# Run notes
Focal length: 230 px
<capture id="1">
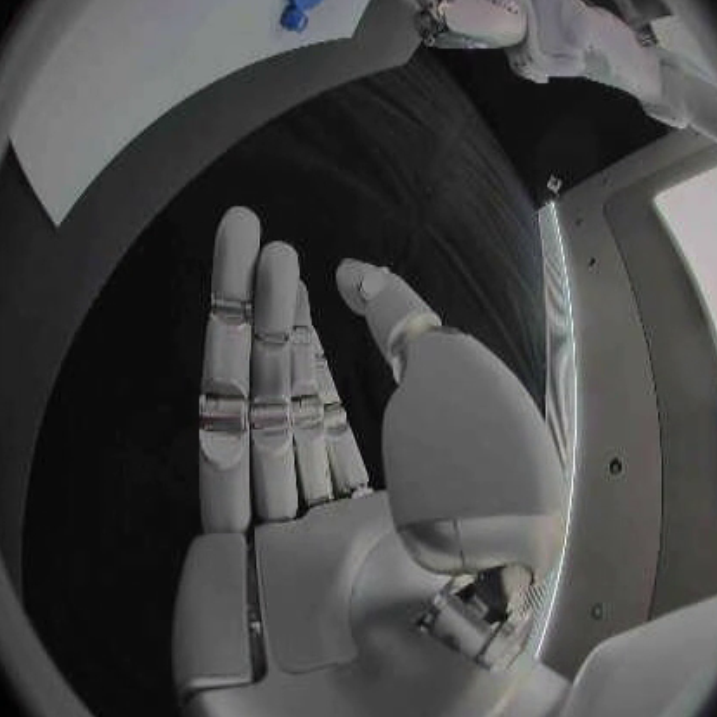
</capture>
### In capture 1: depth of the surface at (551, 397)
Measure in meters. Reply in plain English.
The camera is 1.37 m from the surface at (551, 397).

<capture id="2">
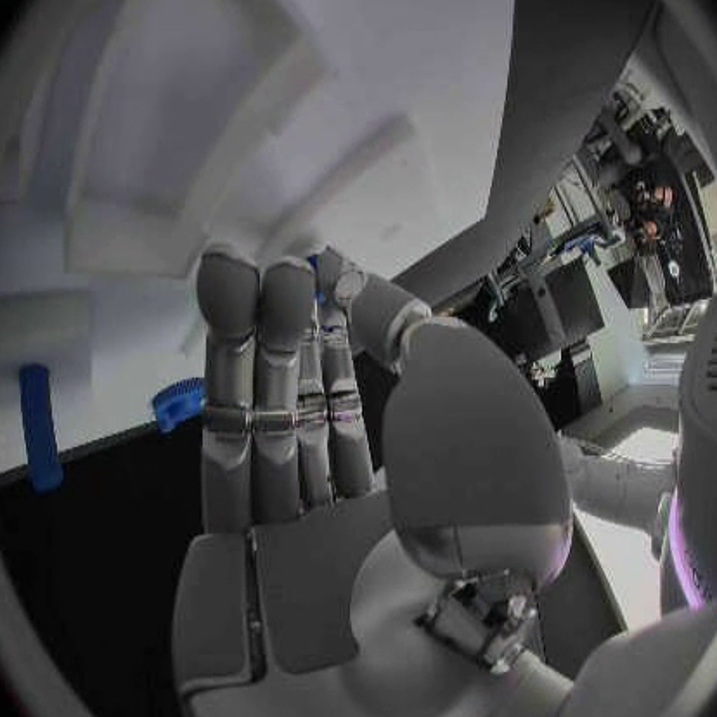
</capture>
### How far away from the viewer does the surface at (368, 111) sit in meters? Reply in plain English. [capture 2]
I'd estimate 0.06 m.

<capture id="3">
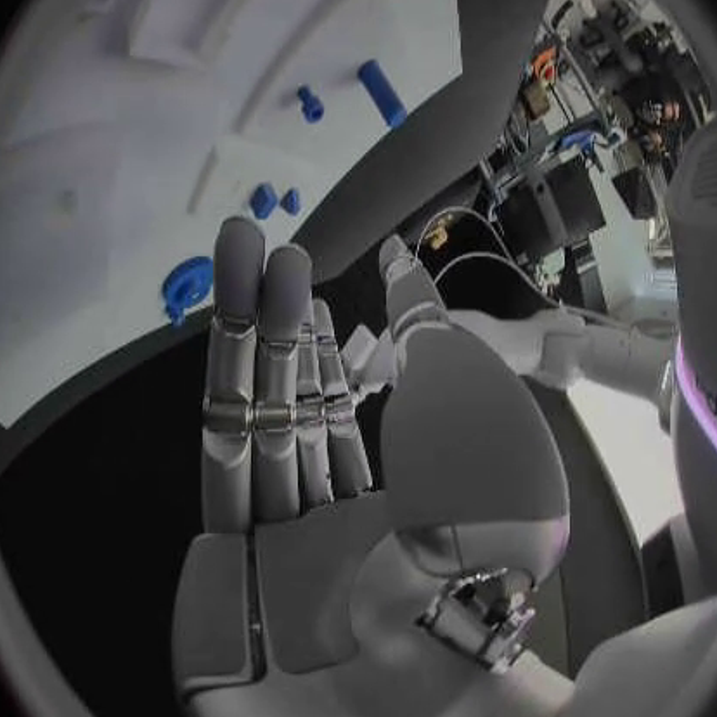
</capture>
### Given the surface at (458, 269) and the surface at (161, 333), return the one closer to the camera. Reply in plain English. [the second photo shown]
The closer one is the surface at (161, 333).

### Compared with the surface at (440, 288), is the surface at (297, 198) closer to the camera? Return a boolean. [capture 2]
True

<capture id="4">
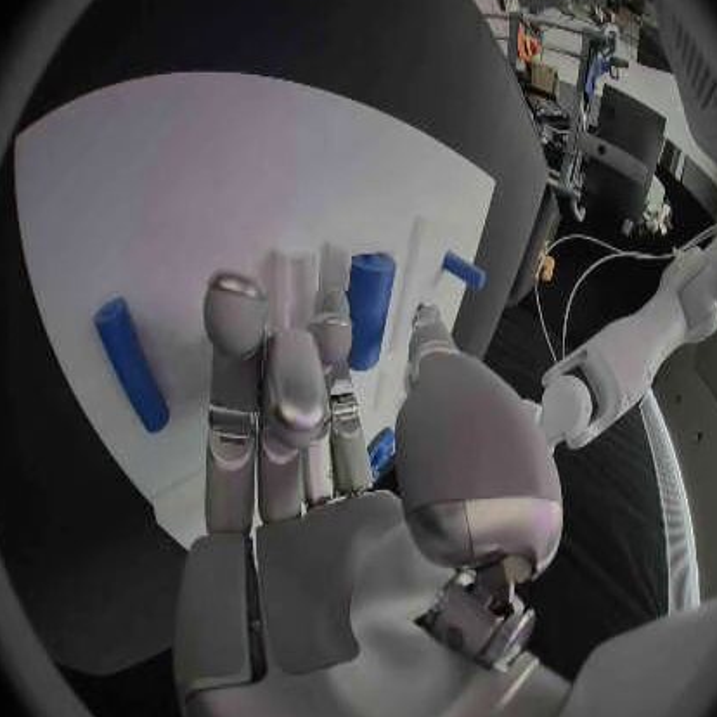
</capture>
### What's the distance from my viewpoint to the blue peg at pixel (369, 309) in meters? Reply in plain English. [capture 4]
Around 0.13 m.

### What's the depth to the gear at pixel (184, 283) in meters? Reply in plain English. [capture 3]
0.20 m from the camera.

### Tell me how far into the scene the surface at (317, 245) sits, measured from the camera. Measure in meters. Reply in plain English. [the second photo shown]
About 0.12 m.

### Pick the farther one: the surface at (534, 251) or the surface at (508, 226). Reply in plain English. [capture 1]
The surface at (534, 251) is the farther one.

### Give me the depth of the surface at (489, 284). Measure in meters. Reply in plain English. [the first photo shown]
1.14 m from the camera.

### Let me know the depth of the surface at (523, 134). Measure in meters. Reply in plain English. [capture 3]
1.53 m from the camera.

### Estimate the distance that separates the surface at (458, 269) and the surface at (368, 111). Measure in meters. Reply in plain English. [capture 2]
Estimated: 0.34 m.

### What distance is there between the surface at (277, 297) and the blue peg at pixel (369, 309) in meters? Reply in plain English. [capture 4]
About 0.05 m, straight-line.

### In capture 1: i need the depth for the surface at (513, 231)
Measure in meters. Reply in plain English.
About 1.53 m from the camera.

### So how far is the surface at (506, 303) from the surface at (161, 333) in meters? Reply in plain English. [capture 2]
About 1.33 m, straight-line.

